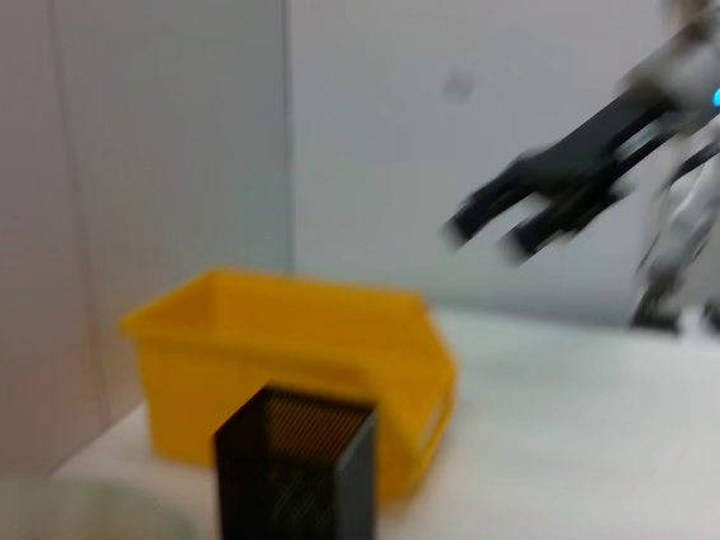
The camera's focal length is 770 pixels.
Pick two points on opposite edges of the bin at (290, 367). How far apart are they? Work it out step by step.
Physical size ≈ 24.3 cm
Edge pixels: (128, 337), (450, 414)
Size in the image = sqrt((450 - 128)^2 + (414 - 337)^2) = 331 px
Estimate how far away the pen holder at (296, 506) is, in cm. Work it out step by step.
Physical size ≈ 9.0 cm
Edge pixels: (217, 495), (374, 496)
Size in the image = sqrt((374 - 217)^2 + (496 - 495)^2) = 157 px
Distance = focal length * physical size / size in the image = 770 * 9.0 / 157 = 44.1 cm
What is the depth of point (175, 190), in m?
0.683
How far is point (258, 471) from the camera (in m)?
0.403
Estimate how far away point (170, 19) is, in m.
0.644
